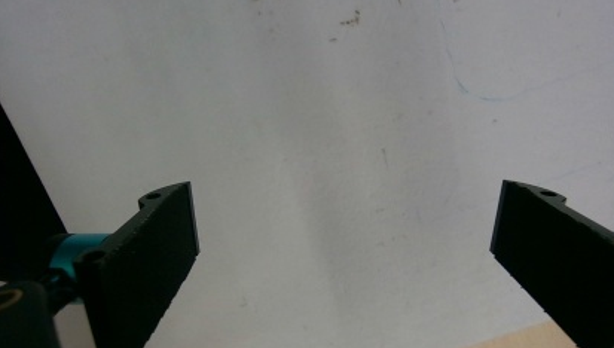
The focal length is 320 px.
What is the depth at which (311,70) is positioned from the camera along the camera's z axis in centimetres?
22.1

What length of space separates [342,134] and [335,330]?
0.158 metres

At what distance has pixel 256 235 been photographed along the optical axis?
0.242 m

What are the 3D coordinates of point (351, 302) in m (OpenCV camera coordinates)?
(0.036, 0.102, 0.257)

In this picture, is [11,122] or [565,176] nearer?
[11,122]

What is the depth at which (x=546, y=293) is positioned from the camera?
79mm

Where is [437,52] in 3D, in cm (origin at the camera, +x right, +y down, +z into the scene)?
(9.1, -8.4, 22.3)

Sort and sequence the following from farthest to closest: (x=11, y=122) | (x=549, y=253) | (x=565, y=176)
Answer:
(x=565, y=176) > (x=11, y=122) > (x=549, y=253)

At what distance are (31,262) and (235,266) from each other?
0.149 metres

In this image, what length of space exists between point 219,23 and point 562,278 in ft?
0.720

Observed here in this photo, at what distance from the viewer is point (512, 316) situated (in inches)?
10.52

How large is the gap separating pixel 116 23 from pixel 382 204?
0.722 ft

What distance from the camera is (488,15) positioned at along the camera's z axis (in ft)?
0.722

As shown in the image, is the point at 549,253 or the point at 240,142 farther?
the point at 240,142

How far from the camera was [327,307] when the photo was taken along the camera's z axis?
256 millimetres

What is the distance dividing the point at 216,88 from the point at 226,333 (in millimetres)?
189

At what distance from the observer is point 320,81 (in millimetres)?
223

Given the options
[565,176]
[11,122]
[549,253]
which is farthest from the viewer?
[565,176]

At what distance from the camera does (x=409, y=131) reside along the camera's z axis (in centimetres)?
23.3

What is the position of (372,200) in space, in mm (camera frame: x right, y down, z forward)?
(49, 19, 241)

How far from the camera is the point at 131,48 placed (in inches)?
8.37

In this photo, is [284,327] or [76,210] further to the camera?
[284,327]

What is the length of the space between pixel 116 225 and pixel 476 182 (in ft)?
0.882
